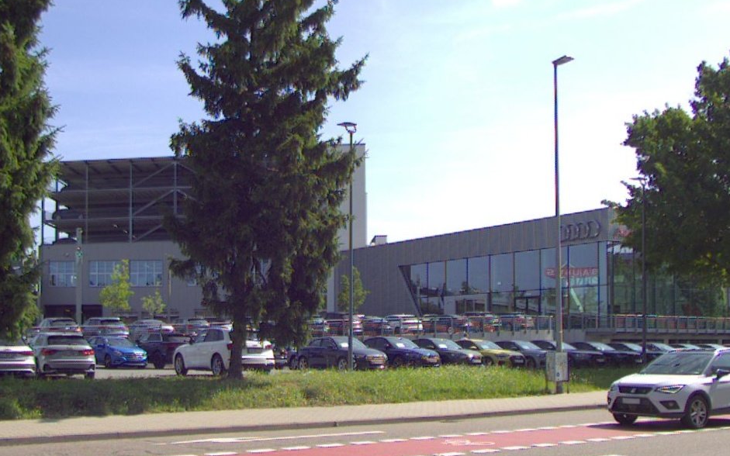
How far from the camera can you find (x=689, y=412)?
59.8 feet

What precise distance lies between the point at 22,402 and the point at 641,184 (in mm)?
32507

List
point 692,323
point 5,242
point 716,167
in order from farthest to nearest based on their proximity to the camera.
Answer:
point 692,323 > point 716,167 > point 5,242

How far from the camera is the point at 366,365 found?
25.2 m

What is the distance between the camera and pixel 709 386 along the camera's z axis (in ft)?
54.2

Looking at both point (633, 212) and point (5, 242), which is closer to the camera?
point (5, 242)

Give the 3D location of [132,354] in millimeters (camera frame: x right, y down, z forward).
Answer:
(-10071, 5189, 31820)

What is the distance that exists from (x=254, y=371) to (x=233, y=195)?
4651 millimetres

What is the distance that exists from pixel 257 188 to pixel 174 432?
7000mm

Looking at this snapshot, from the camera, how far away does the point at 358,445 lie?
11.5m

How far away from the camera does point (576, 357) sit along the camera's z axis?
35765 millimetres

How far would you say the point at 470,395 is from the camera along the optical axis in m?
21.4

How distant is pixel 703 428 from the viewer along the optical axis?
14.5 meters

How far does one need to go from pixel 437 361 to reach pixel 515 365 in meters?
3.04

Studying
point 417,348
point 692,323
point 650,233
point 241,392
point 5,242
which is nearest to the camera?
point 5,242

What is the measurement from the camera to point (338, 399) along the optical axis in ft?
62.7

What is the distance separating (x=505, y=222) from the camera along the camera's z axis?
71.2 metres

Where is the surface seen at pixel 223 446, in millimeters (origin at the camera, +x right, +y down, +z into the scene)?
(-2119, 3166, 11150)

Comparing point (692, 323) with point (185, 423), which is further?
point (692, 323)

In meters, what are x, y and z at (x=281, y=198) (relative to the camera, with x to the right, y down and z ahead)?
(-2.08, -0.68, 18.98)

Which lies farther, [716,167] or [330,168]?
[716,167]

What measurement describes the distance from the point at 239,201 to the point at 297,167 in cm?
174

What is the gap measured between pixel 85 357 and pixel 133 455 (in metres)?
12.5
